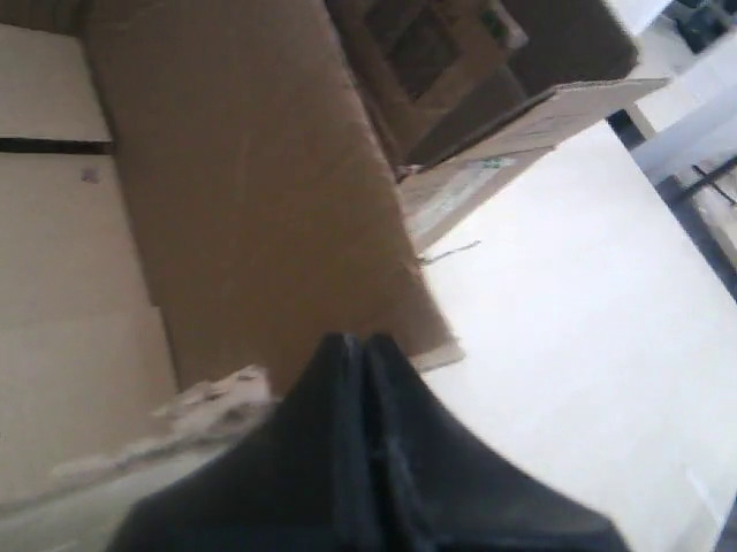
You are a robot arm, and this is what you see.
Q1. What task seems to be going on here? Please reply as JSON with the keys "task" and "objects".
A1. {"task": "handling or packing cardboard boxes", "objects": ["cardboard boxes", "white table"]}

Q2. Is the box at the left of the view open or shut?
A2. Open

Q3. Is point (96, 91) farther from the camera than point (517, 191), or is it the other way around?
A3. point (517, 191)

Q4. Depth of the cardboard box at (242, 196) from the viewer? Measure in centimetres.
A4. roughly 26.2 cm

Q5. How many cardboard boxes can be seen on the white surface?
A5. Two

